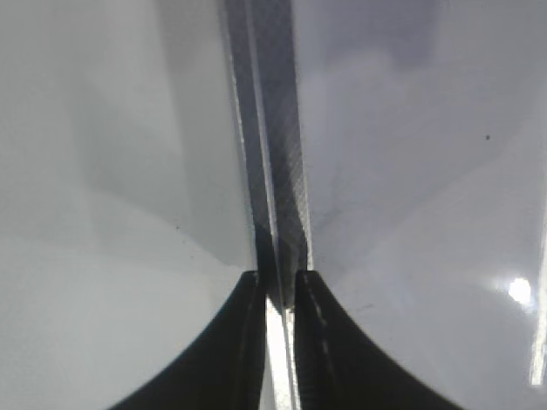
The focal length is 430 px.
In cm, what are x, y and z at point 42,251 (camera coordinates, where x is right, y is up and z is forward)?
(-6.7, -1.4, 12.6)

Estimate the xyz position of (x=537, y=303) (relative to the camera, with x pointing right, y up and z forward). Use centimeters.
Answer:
(8.5, -3.1, 14.0)

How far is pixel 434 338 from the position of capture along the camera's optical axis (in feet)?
0.459

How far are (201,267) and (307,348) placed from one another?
0.054m

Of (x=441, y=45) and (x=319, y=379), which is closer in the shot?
(x=319, y=379)

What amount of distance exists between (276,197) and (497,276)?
0.076 metres

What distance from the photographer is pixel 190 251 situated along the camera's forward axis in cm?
13.4

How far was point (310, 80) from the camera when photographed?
10.4 centimetres

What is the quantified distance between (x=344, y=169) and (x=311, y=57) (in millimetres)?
30

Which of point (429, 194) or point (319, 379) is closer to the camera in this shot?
point (319, 379)

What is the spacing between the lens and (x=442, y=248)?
127 millimetres

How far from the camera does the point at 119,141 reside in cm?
11.9

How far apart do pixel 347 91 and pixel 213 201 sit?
0.047m

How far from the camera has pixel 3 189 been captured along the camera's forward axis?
0.118m

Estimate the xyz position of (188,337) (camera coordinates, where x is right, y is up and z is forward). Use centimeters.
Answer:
(-2.8, -4.4, 14.5)

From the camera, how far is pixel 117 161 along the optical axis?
4.75 inches

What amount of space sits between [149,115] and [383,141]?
0.208 ft

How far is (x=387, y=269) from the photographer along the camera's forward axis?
0.127 metres

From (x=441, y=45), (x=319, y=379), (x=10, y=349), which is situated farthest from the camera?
(x=10, y=349)

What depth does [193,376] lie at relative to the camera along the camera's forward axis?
71 millimetres

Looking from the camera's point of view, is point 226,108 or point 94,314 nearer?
point 226,108

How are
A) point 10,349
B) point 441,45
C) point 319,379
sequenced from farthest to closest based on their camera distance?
1. point 10,349
2. point 441,45
3. point 319,379
